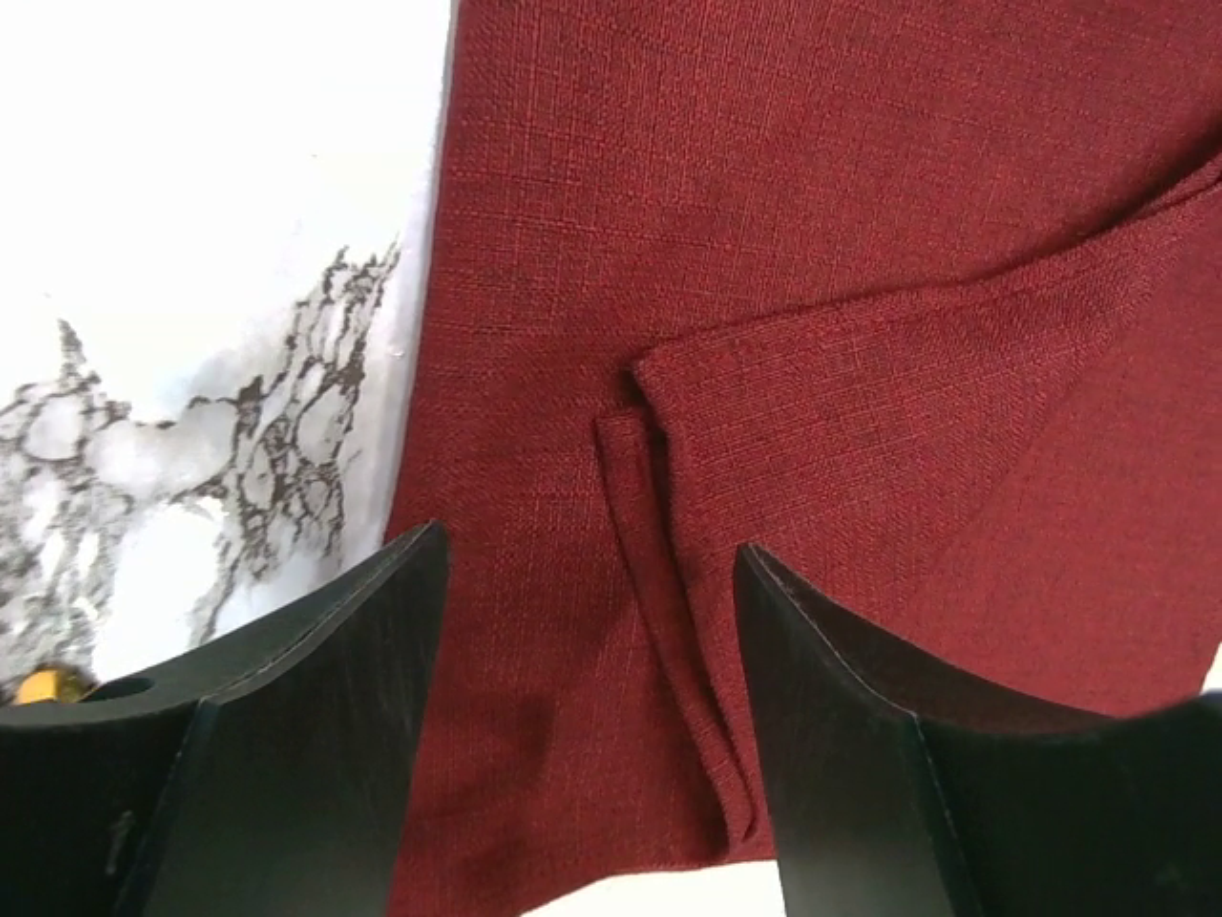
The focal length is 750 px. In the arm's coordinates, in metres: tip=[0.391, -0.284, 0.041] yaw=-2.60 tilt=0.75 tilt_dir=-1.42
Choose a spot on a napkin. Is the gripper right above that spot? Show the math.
Napkin: at (802, 287)
Spot straight below the gripper: (565, 543)
Offset right in the picture ≈ 0.057 m
Offset up in the picture ≈ 0.054 m
Picture right, in the arm's axes = (cos(yaw), sin(yaw)) = (cos(-2.60), sin(-2.60)) = (-0.857, -0.516)
Picture up, in the arm's axes = (-sin(yaw), cos(yaw)) = (0.516, -0.857)
Move = offset right × picture right + offset up × picture up = 0.057 × (-0.857, -0.516) + 0.054 × (0.516, -0.857) = (-0.021, -0.076) m
Goal = tip + move = (0.391, -0.284) + (-0.021, -0.076) = (0.370, -0.360) m
Length of the move = √((-0.021)² + (-0.076)²) = 0.079 m
Lined up (within 0.02 m)? 0.079 ≥ 0.02, so no
